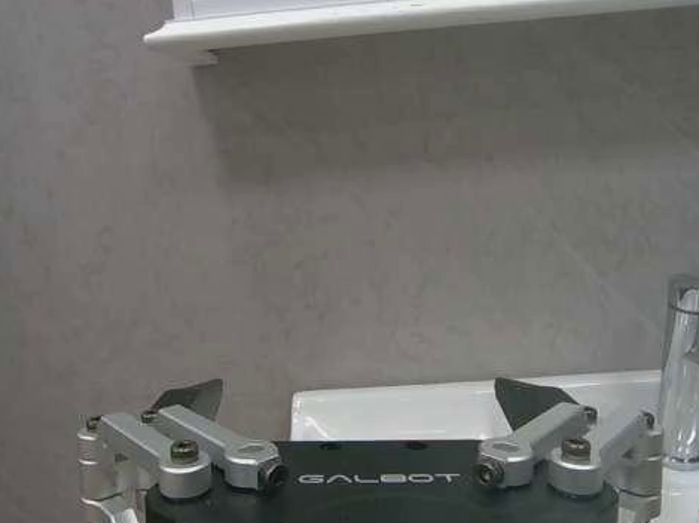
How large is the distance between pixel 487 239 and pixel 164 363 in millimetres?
393

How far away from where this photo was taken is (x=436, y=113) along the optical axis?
23.94 inches

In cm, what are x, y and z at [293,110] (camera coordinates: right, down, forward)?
(-5.8, -15.8, 61.3)

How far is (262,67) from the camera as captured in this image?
60.5 centimetres

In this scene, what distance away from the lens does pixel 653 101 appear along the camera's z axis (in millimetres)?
601

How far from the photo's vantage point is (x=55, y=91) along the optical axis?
0.619 meters

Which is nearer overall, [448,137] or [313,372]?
[448,137]

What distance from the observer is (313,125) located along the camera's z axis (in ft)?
2.018

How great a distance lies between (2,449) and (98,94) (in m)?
0.456

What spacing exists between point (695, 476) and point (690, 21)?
44.7 centimetres

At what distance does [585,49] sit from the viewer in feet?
1.940

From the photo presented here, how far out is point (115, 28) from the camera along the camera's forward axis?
0.604 meters

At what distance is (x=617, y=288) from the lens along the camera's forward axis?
0.644m

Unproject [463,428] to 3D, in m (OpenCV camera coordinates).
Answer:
(0.122, 0.180, 0.636)

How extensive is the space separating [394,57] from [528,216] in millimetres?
217

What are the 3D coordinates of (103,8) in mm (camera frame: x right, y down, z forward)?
(-257, -265, 600)

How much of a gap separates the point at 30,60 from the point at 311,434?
1.653ft

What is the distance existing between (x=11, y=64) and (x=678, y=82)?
0.695 m

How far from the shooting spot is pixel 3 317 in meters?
0.678
